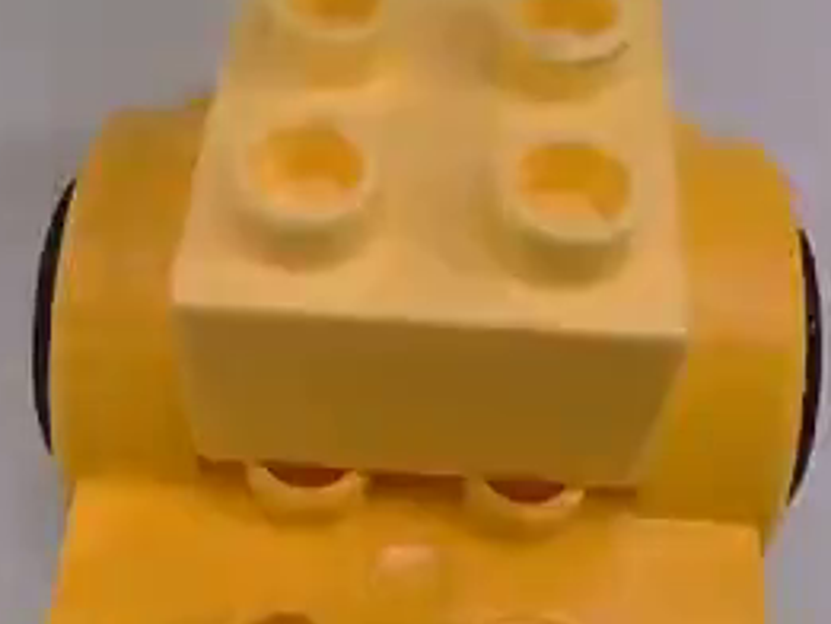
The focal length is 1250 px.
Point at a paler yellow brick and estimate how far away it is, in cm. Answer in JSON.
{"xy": [428, 237], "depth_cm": 7.8}
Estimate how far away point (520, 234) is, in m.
0.07
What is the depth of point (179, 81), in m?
0.14
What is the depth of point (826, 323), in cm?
12.7
